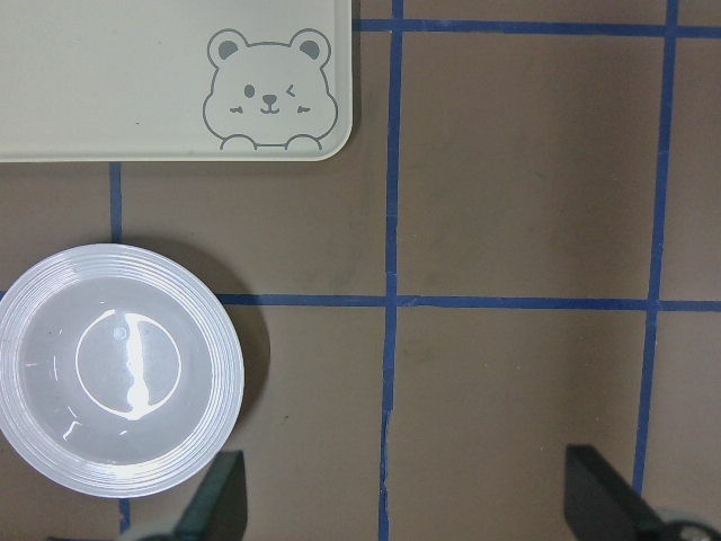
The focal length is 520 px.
The left/right displacement of the plate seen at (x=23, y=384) relative to the tool tip is 309 millimetres to the left.
The z-distance from the camera to the tray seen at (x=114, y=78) is 449 millimetres.
The remaining forward travel before the fingers are even with the plate is 287 millimetres.
Aligning the claw with the tray in the gripper's own frame takes 226 millimetres to the left and 190 millimetres up.
